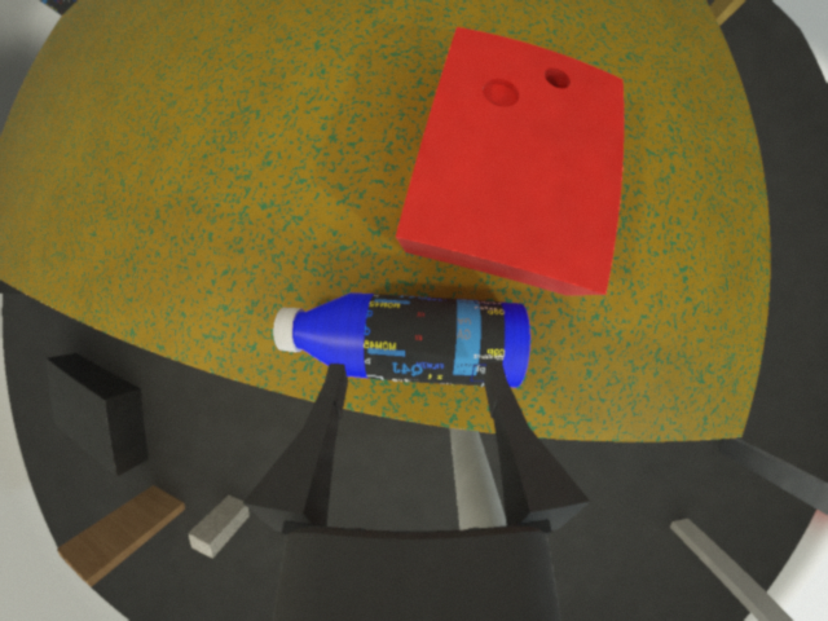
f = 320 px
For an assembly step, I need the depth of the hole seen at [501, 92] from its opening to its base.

approx. 0.007 m

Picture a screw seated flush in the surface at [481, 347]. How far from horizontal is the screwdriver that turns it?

approx. 87°

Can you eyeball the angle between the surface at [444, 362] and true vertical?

approx. 70°

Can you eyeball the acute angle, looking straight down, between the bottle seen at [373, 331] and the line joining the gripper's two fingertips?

approx. 4°

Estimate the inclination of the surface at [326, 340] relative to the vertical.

approx. 64°

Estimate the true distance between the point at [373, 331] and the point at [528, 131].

approx. 0.151 m

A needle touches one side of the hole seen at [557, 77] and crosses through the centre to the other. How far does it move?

approx. 0.019 m

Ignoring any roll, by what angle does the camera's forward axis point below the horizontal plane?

approx. 86°

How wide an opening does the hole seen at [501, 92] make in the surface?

approx. 0.024 m

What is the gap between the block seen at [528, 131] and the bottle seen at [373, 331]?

approx. 0.016 m

